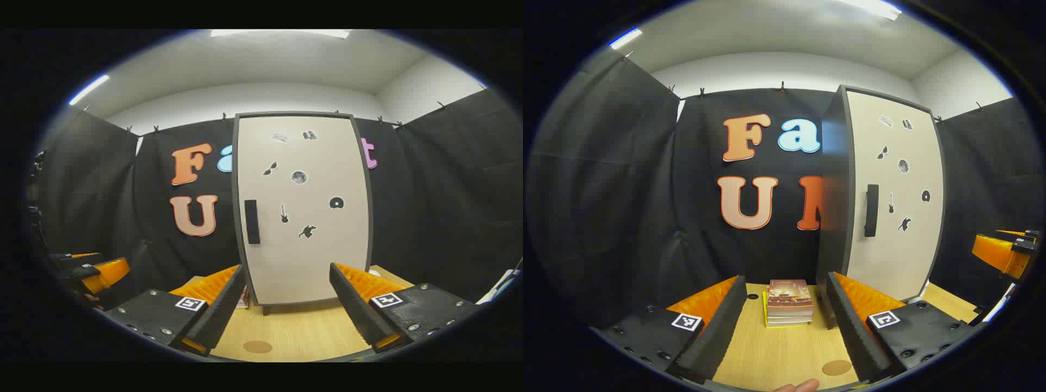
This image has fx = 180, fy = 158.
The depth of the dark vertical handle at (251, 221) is 48.7 cm.
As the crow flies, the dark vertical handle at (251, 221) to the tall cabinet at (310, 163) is 25.8 cm.
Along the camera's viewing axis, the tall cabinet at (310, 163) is 50.3 cm out.
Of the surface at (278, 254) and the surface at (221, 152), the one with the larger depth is the surface at (221, 152).
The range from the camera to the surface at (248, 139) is 52.1 cm.
